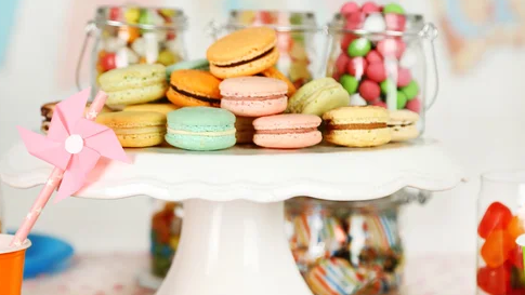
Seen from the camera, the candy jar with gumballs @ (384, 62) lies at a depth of 100 centimeters.
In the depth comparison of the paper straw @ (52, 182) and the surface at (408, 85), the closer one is the paper straw @ (52, 182).
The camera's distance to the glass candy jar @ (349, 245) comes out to 107 centimeters.
